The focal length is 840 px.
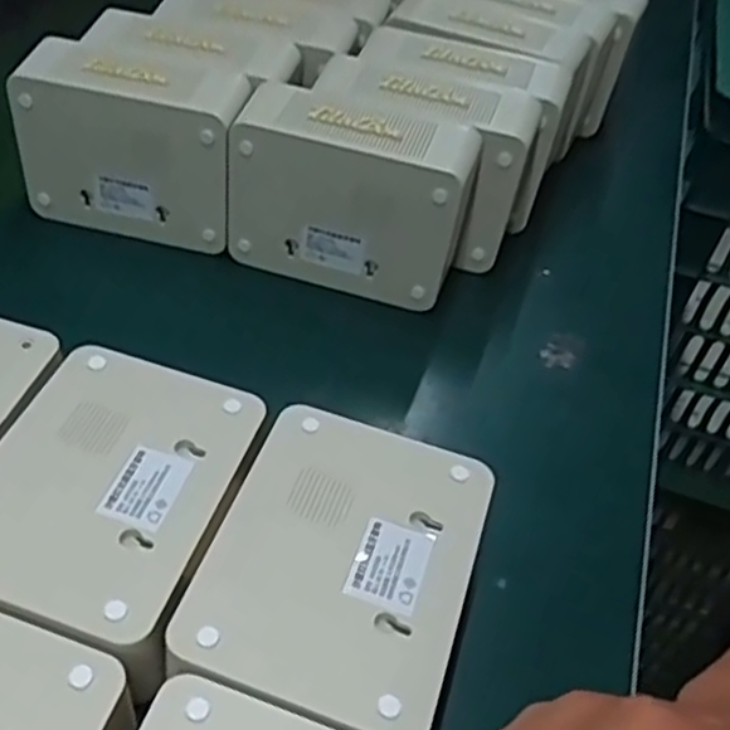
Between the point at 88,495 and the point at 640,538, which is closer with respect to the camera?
the point at 88,495

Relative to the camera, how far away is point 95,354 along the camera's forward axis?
1.306 ft

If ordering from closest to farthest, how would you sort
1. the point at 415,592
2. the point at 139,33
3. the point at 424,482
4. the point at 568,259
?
the point at 415,592 < the point at 424,482 < the point at 139,33 < the point at 568,259

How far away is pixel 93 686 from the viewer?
0.927ft

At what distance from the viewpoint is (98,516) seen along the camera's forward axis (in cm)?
33.5

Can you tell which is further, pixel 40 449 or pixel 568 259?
pixel 568 259

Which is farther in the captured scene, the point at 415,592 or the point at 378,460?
the point at 378,460

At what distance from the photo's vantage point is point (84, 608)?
30.3cm

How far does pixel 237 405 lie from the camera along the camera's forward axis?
1.268ft

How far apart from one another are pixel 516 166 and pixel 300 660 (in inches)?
12.77

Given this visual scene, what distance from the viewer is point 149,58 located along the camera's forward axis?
50.9 centimetres

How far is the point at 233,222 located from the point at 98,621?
0.291 m

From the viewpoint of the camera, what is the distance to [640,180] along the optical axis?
69.9 cm

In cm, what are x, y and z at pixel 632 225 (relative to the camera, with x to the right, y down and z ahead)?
(19.5, -10.1, 64.6)

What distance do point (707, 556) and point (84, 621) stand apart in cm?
83.0

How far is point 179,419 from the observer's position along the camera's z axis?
37.5 centimetres

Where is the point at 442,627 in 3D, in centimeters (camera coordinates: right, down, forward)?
(3.0, 10.1, 32.1)

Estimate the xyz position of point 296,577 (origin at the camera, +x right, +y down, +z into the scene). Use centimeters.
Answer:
(-2.7, 8.4, 32.5)

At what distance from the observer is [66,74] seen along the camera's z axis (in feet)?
1.585

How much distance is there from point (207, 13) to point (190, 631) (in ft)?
1.375

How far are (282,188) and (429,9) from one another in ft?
0.658

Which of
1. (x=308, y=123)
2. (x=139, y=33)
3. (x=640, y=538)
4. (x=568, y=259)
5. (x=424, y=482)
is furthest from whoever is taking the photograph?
(x=568, y=259)

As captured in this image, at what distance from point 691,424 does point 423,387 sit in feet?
1.572
